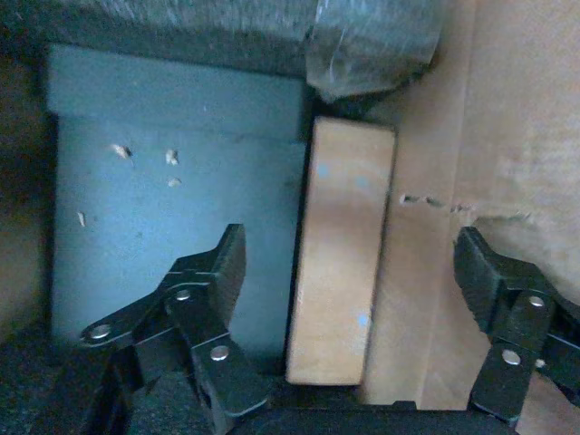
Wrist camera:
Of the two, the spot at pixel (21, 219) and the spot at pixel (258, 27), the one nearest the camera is the spot at pixel (258, 27).
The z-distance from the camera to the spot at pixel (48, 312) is 12.1 in.
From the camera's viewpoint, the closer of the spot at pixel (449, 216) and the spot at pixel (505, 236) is the spot at pixel (505, 236).
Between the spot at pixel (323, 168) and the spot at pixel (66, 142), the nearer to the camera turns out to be the spot at pixel (323, 168).
